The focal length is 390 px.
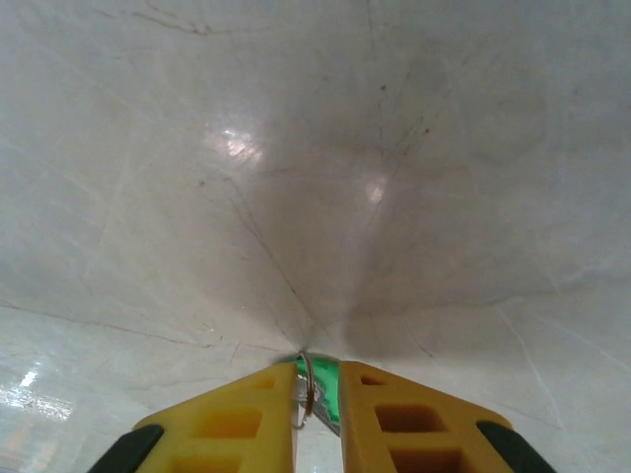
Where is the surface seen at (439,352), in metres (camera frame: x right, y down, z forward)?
(0.030, 0.027, 0.090)

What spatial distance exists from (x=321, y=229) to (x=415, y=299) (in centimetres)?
2.5

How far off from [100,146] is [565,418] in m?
0.125

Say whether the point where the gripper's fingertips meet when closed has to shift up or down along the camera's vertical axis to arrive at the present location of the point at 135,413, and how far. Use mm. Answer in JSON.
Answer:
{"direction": "down", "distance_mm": 36}

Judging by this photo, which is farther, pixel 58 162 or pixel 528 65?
pixel 58 162

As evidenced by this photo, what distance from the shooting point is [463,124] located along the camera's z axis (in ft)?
0.175

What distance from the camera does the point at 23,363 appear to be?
0.466 ft

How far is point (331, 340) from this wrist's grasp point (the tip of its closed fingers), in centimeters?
1.1

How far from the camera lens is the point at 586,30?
44 millimetres

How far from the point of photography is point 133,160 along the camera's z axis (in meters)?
0.068

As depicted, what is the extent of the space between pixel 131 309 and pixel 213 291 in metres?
0.029

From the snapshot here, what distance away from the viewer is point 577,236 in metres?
0.062

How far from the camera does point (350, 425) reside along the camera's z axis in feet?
0.216

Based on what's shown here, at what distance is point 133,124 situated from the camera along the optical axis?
63mm

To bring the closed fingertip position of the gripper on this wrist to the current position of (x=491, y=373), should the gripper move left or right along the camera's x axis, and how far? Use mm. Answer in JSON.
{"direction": "right", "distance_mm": 42}

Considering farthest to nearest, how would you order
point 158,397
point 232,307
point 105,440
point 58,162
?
point 105,440, point 158,397, point 232,307, point 58,162

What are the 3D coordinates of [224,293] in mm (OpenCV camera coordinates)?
(-20, 13, 90)

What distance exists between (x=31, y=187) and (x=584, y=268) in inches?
4.16

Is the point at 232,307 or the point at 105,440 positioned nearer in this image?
the point at 232,307

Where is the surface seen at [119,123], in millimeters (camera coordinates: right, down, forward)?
(-32, -19, 64)

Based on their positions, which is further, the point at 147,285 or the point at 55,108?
the point at 147,285

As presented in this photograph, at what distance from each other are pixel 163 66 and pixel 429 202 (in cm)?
4.5

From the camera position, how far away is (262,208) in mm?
70

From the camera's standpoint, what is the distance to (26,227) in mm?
87

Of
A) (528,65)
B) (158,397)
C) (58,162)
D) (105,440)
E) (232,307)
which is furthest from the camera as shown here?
(105,440)

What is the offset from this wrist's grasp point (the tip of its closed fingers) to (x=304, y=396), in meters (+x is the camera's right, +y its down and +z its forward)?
(-0.003, 0.009, 0.015)
